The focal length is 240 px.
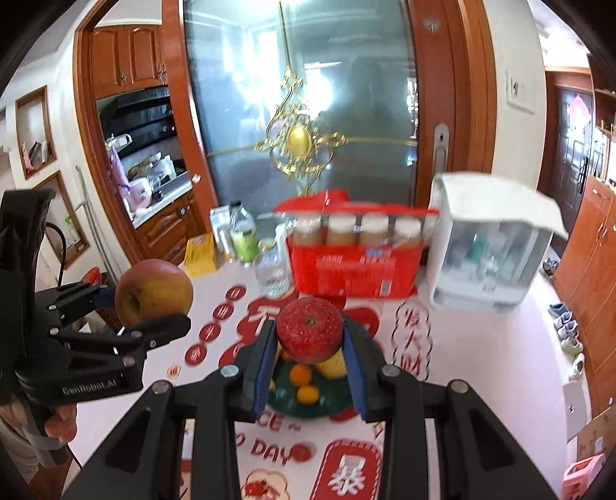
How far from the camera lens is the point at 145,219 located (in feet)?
3.808

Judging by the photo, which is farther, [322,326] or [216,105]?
[216,105]

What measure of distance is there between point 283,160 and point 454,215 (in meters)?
0.434

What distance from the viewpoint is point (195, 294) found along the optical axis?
0.592 metres

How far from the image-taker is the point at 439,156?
1.418ft

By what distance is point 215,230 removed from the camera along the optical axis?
699 millimetres

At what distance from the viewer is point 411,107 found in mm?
396

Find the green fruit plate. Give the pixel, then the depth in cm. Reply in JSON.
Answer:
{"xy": [308, 410], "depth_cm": 32.7}

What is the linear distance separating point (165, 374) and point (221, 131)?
638 mm

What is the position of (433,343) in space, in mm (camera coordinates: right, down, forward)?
(250, 159, 406)

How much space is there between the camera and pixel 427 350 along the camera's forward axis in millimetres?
396

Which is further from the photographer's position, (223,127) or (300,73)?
(223,127)

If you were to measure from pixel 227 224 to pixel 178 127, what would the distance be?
0.353 m

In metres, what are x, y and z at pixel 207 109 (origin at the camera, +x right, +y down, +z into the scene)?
(-0.289, -0.440, 0.516)

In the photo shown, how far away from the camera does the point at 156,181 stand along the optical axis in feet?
4.222

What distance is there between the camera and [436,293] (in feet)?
1.480

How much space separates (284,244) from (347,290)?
0.193m

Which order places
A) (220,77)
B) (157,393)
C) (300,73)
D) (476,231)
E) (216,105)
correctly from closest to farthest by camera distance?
(157,393) < (476,231) < (300,73) < (220,77) < (216,105)

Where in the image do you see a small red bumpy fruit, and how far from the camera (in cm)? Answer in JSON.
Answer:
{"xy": [310, 332], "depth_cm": 10.6}
